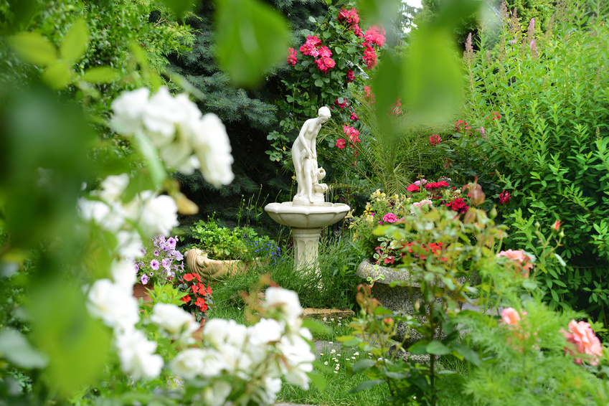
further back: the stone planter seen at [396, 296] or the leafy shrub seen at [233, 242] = leafy shrub
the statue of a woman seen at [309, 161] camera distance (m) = 4.14
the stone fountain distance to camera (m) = 4.15
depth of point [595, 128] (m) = 2.76
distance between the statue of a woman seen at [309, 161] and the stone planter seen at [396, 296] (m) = 1.38
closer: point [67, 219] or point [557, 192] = point [67, 219]
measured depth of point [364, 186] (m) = 5.03
